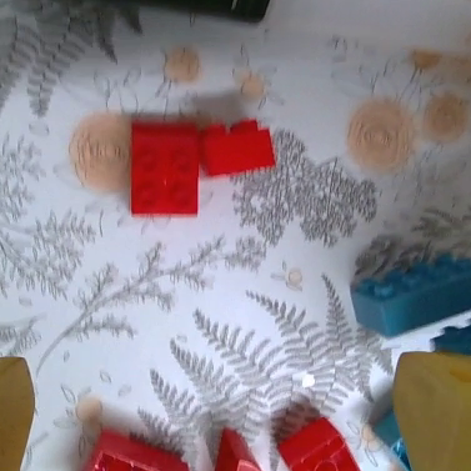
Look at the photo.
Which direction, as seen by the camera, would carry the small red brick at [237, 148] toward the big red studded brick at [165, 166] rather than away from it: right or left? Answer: Left.
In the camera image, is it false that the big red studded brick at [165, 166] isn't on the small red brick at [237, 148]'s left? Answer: Yes.
